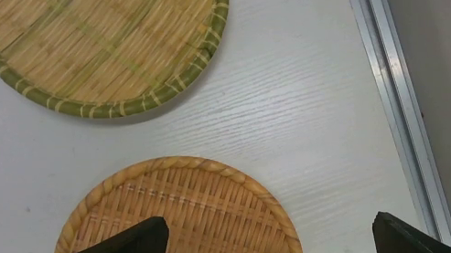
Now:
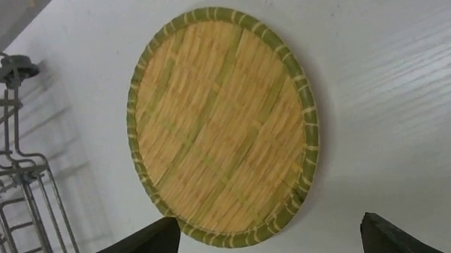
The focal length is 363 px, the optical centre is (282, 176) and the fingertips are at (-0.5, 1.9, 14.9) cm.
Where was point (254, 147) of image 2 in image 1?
[151, 13]
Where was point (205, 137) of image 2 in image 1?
[84, 2]
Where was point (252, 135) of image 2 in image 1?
[150, 2]
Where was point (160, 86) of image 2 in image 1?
out of view
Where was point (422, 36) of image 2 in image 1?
out of view
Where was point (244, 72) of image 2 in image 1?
out of view
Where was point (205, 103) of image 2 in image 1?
out of view
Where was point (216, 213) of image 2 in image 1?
[96, 83]
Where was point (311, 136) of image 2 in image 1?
out of view
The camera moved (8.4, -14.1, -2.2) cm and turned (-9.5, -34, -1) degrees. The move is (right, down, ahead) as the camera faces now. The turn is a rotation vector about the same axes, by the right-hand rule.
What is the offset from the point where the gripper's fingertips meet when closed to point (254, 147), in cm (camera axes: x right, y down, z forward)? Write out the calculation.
Same point in image 1: (151, 13)
Lens distortion: small
With the camera's turn undone = (151, 13) rotated by (9.5, 34, 1) degrees = (376, -61)
Shift in y = -61 - 147 = -208 px
Pixels from centre = -61 - 176 = -237 px
Depth = (focal length * move down - pixels from centre * move ahead) / shift = (363 * (-14.1) - (-237) * (-2.2)) / (-208) = (-5118.3 - 521.4) / (-208) = -5639.7 / (-208) = 27.1 cm
Right of the camera = (x - centre x) * depth / focal length = (254 - 282) * 27.1 / 363 = -2.1 cm
Down from the camera = (y - centre y) * depth / focal length = (147 - 176) * 27.1 / 363 = -2.2 cm
From the fingertips = (right, down, depth) - fingertips = (-2.1, -2.2, 27.1) - (-0.5, 1.9, 14.9) = (-1.6, -4.1, 12.2) cm
Is that point where the fingertips would close? no
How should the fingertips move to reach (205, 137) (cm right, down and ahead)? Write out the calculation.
Same point in image 1: (84, 2)
Lens distortion: small
With the camera's turn undone = (84, 2) rotated by (9.5, 34, 1) degrees = (314, -53)
Shift in y = -53 - 137 = -190 px
Pixels from centre = -53 - 176 = -229 px
Depth = (focal length * move down - pixels from centre * move ahead) / shift = (363 * (-14.1) - (-229) * (-2.2)) / (-190) = (-5118.3 - 503.8) / (-190) = -5622.1 / (-190) = 29.6 cm
Right of the camera = (x - centre x) * depth / focal length = (205 - 282) * 29.6 / 363 = -6.3 cm
Down from the camera = (y - centre y) * depth / focal length = (137 - 176) * 29.6 / 363 = -3.2 cm
From the fingertips = (right, down, depth) - fingertips = (-6.3, -3.2, 29.6) - (-0.5, 1.9, 14.9) = (-5.8, -5.1, 14.7) cm
Is that point where the fingertips would close? no
